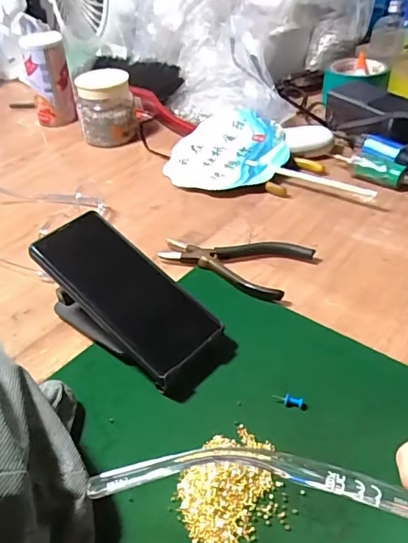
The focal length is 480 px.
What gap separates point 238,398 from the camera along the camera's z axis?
36.1 centimetres

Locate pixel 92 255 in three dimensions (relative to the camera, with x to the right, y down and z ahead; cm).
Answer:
(-9.3, -1.3, 40.1)

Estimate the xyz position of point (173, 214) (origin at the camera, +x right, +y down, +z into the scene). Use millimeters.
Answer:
(-35, -64, 565)

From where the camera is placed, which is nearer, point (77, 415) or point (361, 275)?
point (77, 415)

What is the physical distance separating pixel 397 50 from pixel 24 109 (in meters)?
0.608

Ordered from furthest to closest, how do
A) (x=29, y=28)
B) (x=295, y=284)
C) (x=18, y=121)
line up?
(x=29, y=28) > (x=18, y=121) > (x=295, y=284)

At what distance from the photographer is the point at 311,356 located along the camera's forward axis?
0.390 meters

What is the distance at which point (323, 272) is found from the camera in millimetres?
477

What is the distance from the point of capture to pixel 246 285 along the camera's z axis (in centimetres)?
44.8

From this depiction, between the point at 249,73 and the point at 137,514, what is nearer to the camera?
the point at 137,514

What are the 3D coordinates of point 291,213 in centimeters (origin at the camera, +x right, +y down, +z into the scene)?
(9.7, -6.3, 56.3)

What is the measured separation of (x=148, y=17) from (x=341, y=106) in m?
0.361

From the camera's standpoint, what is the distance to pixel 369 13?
824mm

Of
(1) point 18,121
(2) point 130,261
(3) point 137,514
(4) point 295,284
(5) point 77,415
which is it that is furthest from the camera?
(1) point 18,121

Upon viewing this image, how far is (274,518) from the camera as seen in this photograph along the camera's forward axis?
0.944 ft

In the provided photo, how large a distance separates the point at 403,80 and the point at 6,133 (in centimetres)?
59.3

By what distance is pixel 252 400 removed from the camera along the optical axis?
1.179 feet

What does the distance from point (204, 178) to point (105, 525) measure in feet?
1.413

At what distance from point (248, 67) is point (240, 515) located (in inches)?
24.22

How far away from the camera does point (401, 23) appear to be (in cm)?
79.2

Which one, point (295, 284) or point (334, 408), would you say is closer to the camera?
point (334, 408)

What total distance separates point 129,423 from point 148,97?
0.560 metres

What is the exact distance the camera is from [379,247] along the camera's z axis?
0.497 metres
